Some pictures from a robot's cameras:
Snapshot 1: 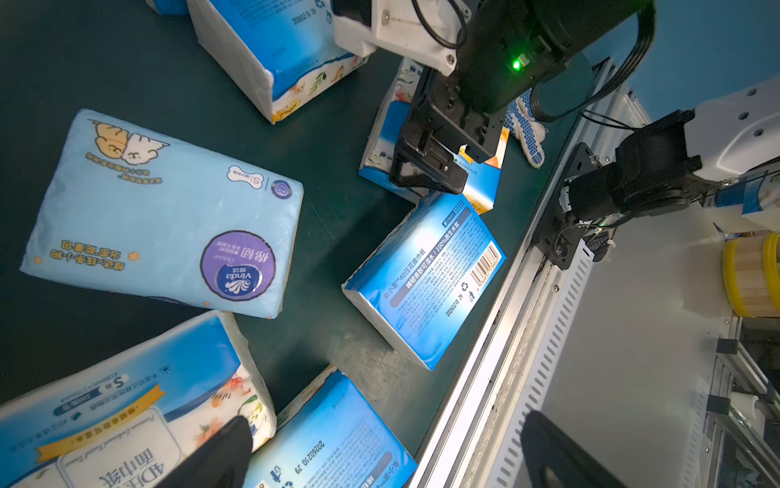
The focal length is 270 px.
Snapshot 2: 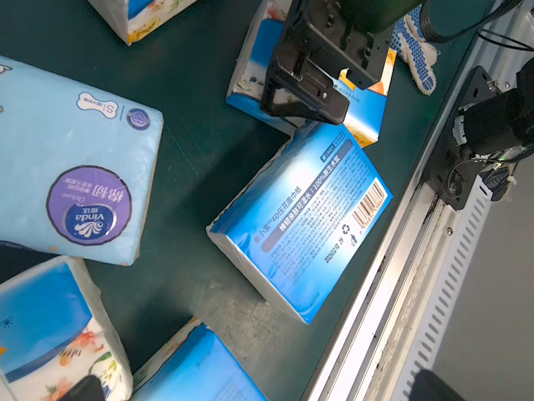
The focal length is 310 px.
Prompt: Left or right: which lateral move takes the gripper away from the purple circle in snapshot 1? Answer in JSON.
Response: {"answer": "right"}

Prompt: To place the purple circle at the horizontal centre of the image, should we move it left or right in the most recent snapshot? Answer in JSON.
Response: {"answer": "right"}

